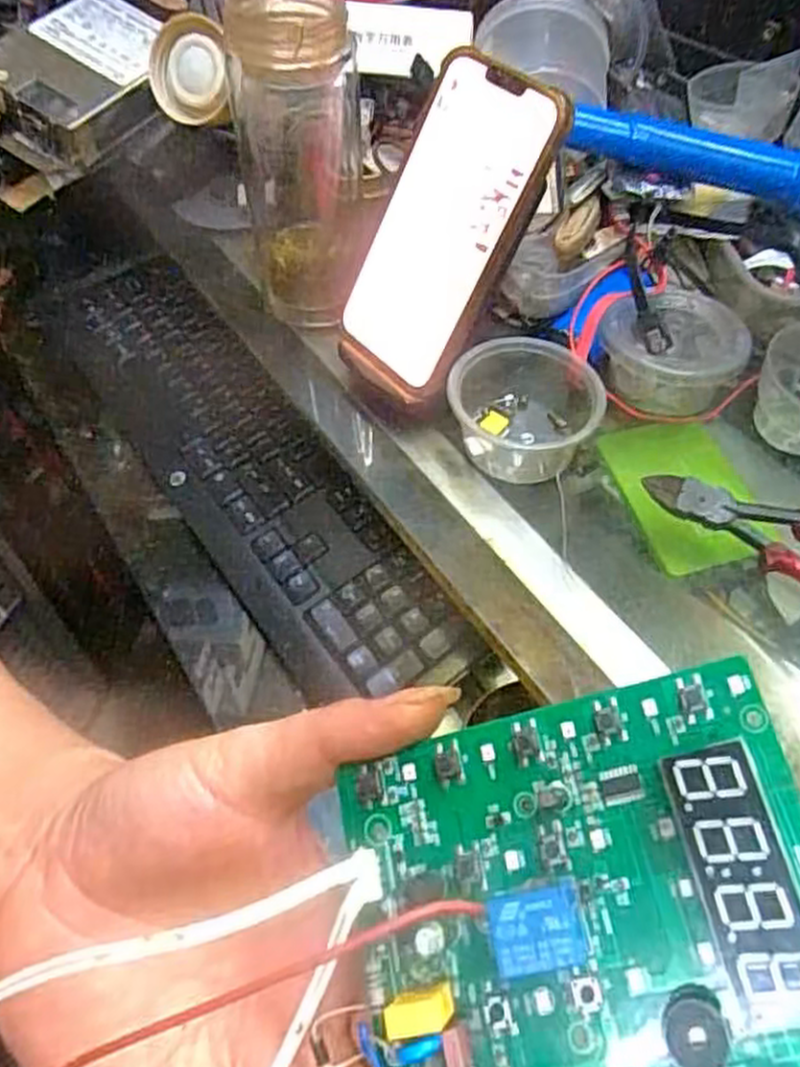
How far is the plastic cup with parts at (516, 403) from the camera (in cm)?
40.2
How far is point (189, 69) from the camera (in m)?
0.460
